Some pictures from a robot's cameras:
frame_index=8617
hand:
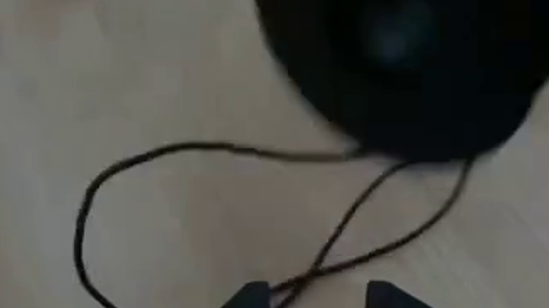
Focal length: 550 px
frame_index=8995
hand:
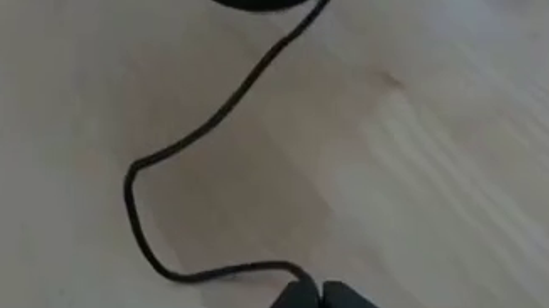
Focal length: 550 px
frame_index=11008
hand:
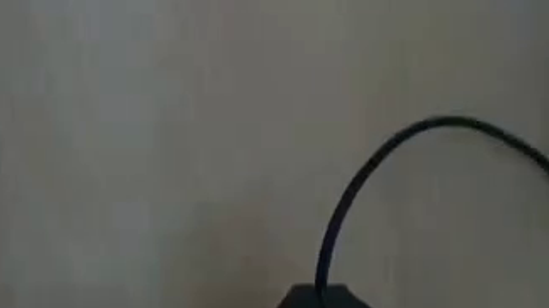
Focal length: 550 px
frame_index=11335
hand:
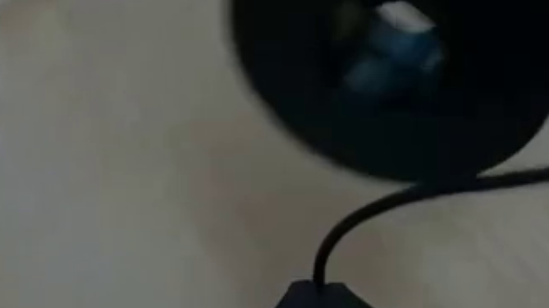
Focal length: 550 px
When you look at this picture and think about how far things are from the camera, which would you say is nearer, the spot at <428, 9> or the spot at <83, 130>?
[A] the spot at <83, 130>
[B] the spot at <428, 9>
[B]
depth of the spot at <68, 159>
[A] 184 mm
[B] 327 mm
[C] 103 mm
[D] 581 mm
[A]
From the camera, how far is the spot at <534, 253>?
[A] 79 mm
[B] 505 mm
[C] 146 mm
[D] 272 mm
[C]
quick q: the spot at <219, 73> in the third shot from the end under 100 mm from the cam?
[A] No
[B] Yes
[A]
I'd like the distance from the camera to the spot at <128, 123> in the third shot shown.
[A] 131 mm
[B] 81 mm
[A]
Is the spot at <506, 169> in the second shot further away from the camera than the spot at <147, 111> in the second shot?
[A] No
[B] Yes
[A]
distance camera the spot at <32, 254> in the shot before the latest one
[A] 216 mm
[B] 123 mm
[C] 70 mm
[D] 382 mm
[B]
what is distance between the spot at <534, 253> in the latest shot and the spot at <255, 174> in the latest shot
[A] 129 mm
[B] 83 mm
[B]
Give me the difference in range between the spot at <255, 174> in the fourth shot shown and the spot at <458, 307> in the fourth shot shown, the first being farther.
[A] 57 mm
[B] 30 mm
[B]
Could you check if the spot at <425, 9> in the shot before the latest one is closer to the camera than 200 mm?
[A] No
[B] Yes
[B]
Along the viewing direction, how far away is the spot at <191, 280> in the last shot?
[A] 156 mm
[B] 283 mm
[A]
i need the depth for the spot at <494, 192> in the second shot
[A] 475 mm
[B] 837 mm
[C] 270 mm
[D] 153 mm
[D]
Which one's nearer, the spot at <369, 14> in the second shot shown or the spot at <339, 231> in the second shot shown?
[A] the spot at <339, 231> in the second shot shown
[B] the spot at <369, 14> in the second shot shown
[A]
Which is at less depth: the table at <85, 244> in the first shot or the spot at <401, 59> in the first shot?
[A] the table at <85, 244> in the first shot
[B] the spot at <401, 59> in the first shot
[B]
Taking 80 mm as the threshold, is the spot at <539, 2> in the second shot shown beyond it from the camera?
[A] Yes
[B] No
[A]
